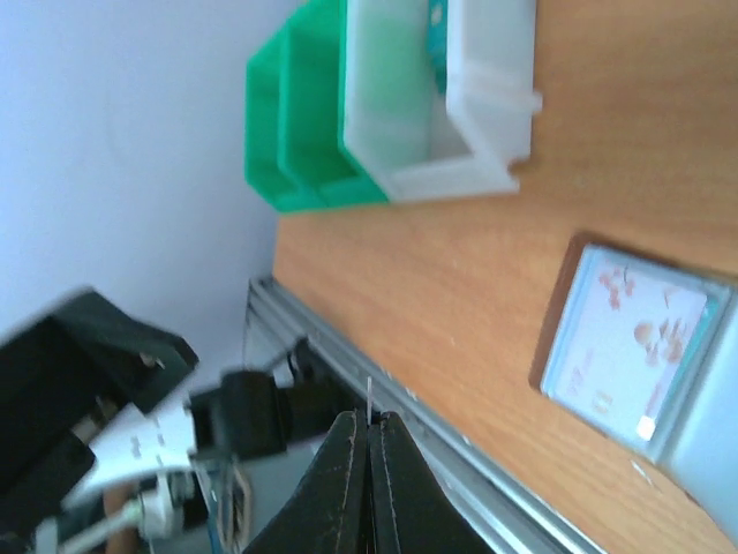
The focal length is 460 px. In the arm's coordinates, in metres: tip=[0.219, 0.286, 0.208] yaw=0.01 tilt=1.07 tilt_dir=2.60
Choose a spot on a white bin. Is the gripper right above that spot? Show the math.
White bin: pixel (427, 144)
Spot straight below the gripper: (731, 358)
Offset right in the picture ≈ -0.204 m
Offset up in the picture ≈ 0.147 m
Picture right, in the arm's axes = (cos(yaw), sin(yaw)) = (cos(0.01), sin(0.01)) = (1.000, 0.010)
Picture up, in the arm's axes = (-sin(yaw), cos(yaw)) = (-0.010, 1.000)
Move = offset right × picture right + offset up × picture up = -0.204 × (1.000, 0.010) + 0.147 × (-0.010, 1.000) = (-0.205, 0.145) m
Target = tip + move = (0.219, 0.286) + (-0.205, 0.145) = (0.014, 0.431) m
Distance to move = √((-0.205)² + 0.145²) = 0.251 m
Lined up (within 0.02 m)? 0.251 ≥ 0.02, so no
